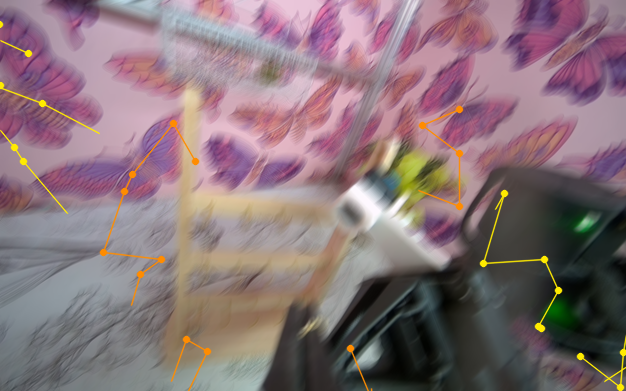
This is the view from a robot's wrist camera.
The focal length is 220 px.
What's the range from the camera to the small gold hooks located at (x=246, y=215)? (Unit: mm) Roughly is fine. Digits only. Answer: 255
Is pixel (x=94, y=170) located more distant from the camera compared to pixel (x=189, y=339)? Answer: yes
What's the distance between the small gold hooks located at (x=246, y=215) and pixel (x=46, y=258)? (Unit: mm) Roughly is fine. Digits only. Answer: 424
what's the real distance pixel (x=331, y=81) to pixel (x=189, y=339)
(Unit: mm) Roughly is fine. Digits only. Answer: 722
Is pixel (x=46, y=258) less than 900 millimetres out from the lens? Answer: yes
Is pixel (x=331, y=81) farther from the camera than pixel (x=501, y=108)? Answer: yes
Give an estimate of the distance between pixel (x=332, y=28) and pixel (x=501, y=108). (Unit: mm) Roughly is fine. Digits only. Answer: 481
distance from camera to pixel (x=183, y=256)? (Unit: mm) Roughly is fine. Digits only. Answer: 257
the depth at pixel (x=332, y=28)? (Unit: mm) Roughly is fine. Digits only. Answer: 622
